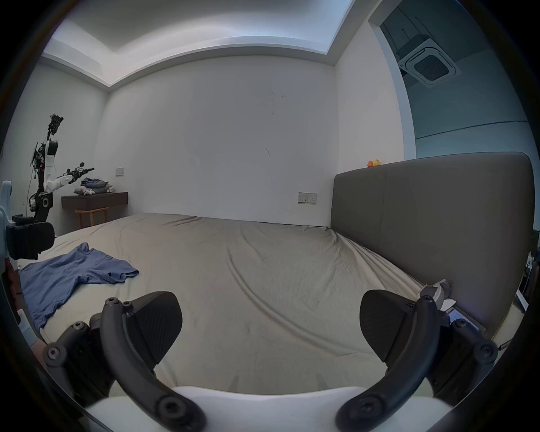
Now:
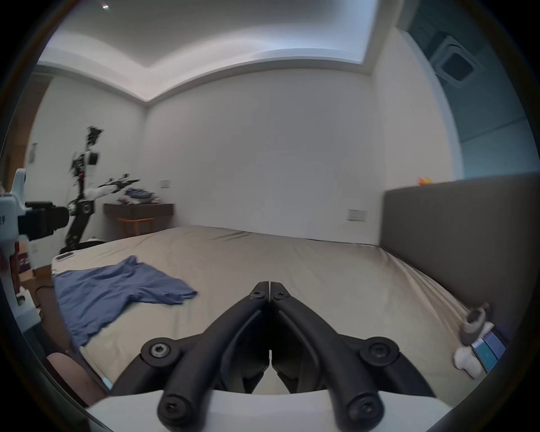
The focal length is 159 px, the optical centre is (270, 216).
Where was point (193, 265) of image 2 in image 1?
[140, 248]
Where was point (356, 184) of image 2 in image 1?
[306, 168]
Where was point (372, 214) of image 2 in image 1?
[322, 197]
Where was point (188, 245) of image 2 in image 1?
[139, 231]
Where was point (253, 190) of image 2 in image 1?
[203, 174]
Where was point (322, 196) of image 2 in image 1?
[271, 179]
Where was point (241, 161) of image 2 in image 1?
[192, 145]
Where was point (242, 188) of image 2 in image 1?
[192, 173]
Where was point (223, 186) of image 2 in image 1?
[174, 170]
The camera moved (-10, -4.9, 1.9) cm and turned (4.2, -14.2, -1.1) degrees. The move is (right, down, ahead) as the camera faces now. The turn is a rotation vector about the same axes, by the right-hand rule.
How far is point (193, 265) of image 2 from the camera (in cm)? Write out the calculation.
Same point in image 1: (140, 248)
Lens distortion: too large to triangulate
Depth by eye ≈ 74.9 cm
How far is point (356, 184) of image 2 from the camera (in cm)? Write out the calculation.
Same point in image 1: (306, 168)
Lens distortion: too large to triangulate
Depth by eye ≈ 129.1 cm
